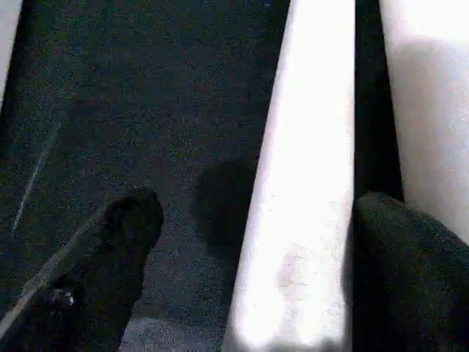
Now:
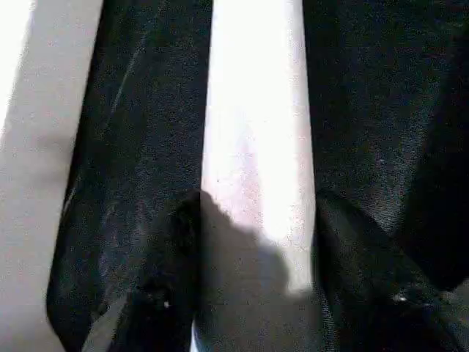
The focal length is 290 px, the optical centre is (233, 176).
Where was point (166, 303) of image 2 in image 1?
on the gripper
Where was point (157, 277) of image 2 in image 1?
on the gripper
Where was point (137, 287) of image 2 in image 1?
on the gripper
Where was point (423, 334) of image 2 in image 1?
on the gripper
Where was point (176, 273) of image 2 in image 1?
on the gripper
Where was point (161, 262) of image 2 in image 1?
on the gripper
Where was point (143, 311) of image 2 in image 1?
on the gripper
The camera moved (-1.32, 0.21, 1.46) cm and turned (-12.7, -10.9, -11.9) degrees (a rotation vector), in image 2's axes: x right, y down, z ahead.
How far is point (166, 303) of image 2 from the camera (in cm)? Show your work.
Same point in image 1: it moves with the camera, so can't triangulate
Depth ≈ 6.2 cm
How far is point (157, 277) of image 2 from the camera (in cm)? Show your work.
Same point in image 1: it moves with the camera, so can't triangulate
Depth ≈ 6.4 cm
